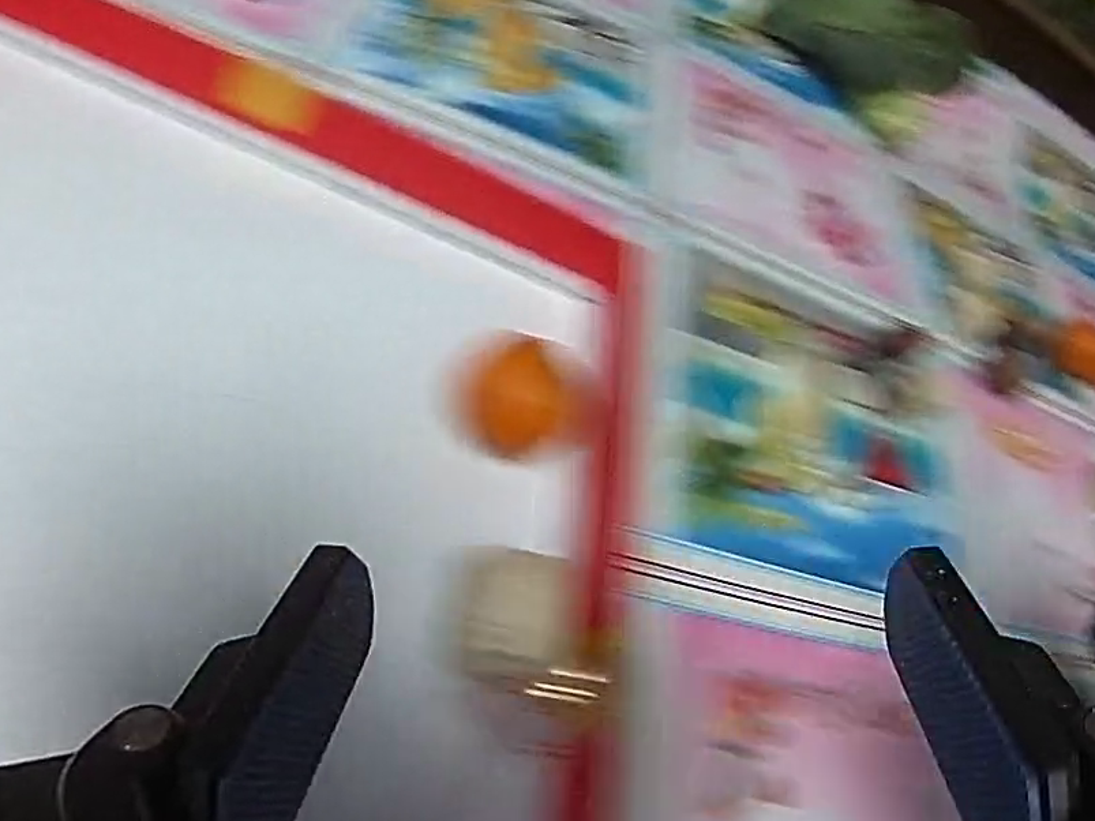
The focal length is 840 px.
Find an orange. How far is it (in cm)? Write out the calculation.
Location: (520, 398)
Endpoints: (475, 440), (561, 360)
Size in the image = √((561 - 475)² + (440 - 360)²) = 117 px
Real size ≈ 2.9 cm
Depth = focal length × real size / size in the image = 840 × 2.9 / 117 = 20.8 cm
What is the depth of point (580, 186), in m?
0.296
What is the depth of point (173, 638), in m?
0.138
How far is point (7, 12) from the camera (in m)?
0.187
